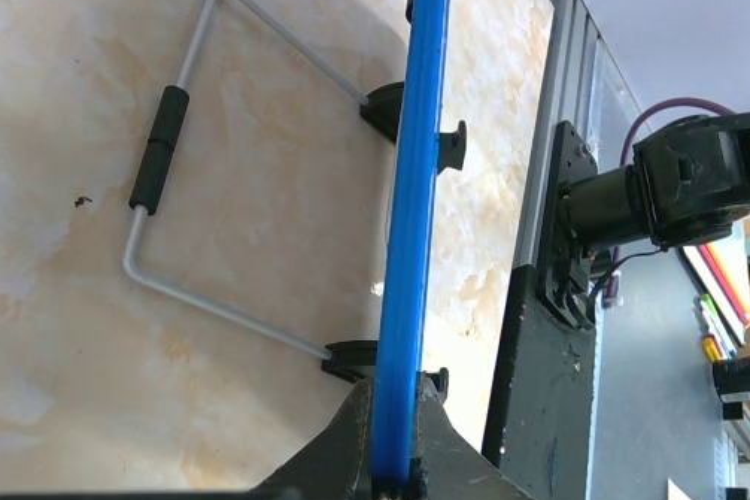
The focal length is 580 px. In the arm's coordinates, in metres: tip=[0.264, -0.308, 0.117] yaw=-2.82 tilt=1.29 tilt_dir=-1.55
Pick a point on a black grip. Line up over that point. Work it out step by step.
Black grip: at (166, 127)
Going straight down, the gripper lands at: (200, 424)
Offset right in the picture ≈ -0.032 m
Offset up in the picture ≈ 0.108 m
Picture right, in the arm's axes = (cos(yaw), sin(yaw)) = (cos(-2.82), sin(-2.82)) = (-0.949, -0.316)
Picture up, in the arm's axes = (-sin(yaw), cos(yaw)) = (0.316, -0.949)
Move = offset right × picture right + offset up × picture up = -0.032 × (-0.949, -0.316) + 0.108 × (0.316, -0.949) = (0.064, -0.092) m
Target = tip + move = (0.264, -0.308) + (0.064, -0.092) = (0.328, -0.400) m
Distance to move = √(0.064² + (-0.092)²) = 0.112 m
Lined up to begin with (within 0.02 m)? 0.112 ≥ 0.02, so no
